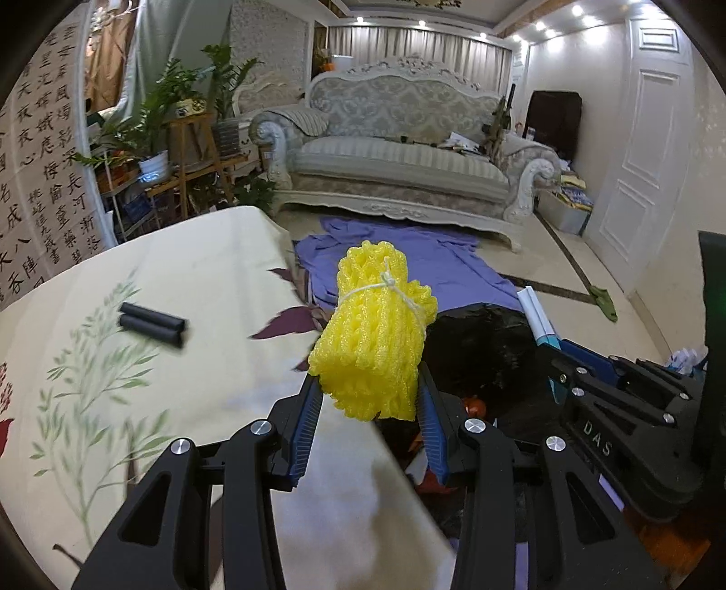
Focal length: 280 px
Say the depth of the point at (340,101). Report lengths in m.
1.68 m.
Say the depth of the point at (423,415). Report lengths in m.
0.09 m.
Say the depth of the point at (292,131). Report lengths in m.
1.35 m.
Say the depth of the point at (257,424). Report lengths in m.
0.08 m.
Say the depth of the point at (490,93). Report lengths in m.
1.52 m.
